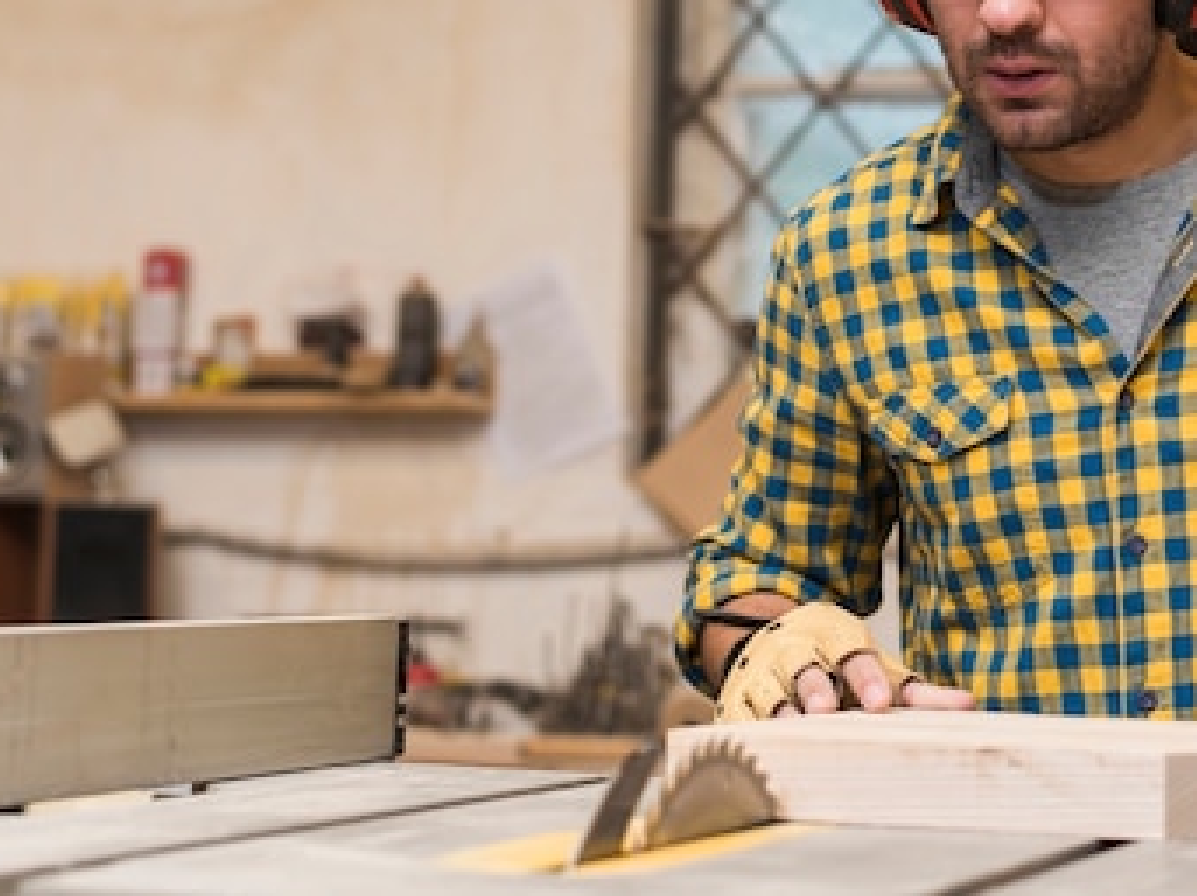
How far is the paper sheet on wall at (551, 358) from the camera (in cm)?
452.7
